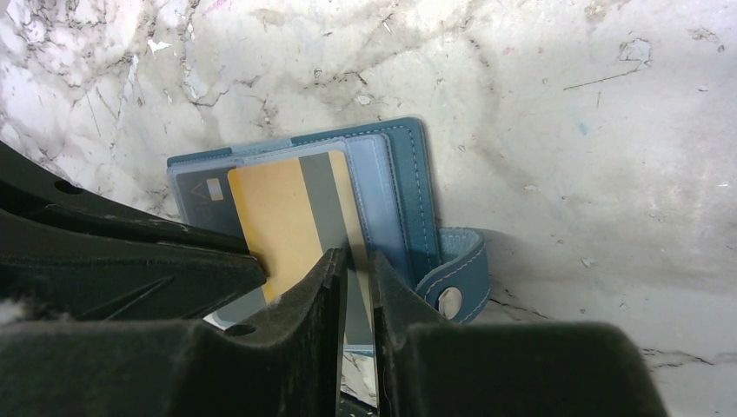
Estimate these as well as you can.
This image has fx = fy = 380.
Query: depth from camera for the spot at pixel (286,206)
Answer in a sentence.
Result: The spot at pixel (286,206) sits about 156 millimeters away.
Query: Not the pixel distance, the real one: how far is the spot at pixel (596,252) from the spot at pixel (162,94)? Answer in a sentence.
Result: I'd say 218 millimeters.
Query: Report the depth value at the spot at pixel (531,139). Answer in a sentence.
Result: The camera is 113 millimeters from the spot at pixel (531,139).
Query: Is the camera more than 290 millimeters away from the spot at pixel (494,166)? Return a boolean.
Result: False
